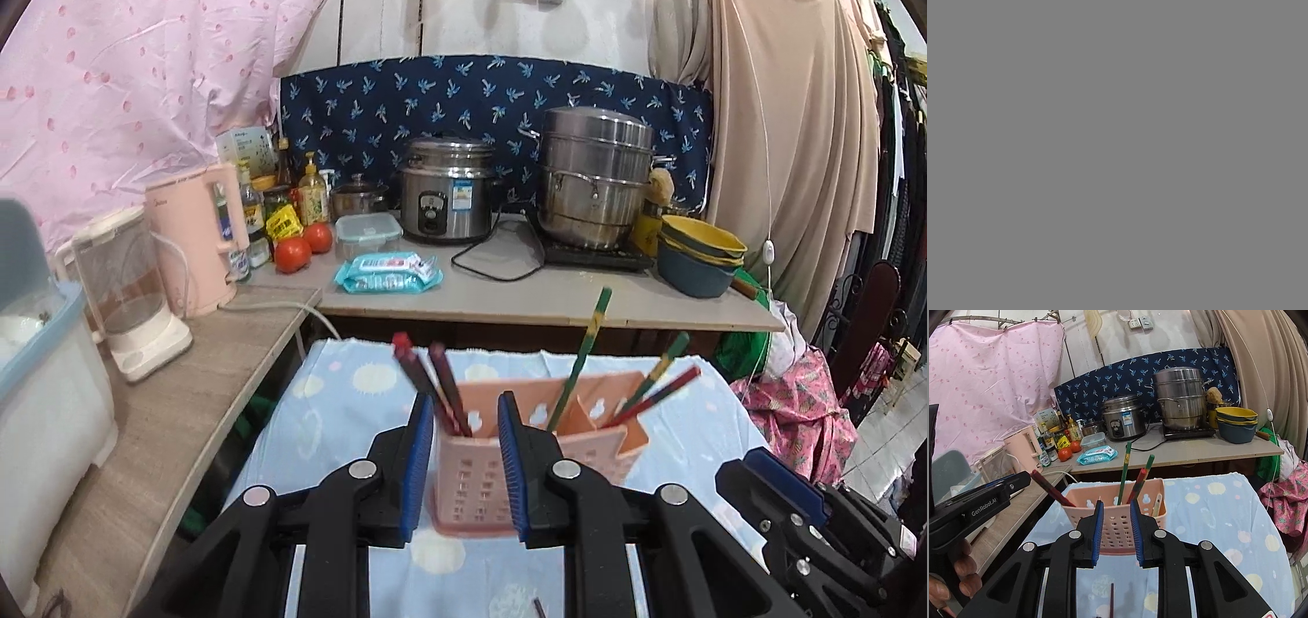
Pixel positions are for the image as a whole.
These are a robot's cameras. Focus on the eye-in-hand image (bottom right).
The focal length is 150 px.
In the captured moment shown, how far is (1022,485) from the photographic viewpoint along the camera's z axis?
0.15 meters

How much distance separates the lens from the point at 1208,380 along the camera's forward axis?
822mm

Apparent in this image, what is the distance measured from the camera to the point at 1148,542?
73 millimetres

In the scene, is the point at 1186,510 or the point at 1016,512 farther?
the point at 1016,512

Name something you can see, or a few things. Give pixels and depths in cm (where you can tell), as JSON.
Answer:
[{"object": "dark chopstick", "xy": [1112, 601]}, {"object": "green chopstick", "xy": [1124, 473], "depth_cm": 28.0}, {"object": "pink basket", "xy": [1116, 518], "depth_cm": 24.7}, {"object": "blue spotted cloth", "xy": [1214, 518], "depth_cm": 30.9}]

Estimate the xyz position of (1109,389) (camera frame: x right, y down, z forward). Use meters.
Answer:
(-0.065, -0.558, 1.060)

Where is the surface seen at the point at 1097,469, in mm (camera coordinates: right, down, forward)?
(-93, 23, 675)

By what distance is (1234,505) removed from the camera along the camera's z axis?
318 mm

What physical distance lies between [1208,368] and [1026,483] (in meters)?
1.19

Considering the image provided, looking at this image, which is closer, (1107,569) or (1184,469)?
(1107,569)

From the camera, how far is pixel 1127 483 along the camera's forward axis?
29.0 centimetres

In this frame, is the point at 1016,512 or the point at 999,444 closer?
the point at 1016,512

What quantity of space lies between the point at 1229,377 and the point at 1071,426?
47.10 inches

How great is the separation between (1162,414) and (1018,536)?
853 millimetres

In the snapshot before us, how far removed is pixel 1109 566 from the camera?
0.879 ft

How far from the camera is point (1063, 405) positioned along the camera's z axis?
1215 millimetres

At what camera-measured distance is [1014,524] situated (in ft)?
1.23

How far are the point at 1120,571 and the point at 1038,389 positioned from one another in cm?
122.2
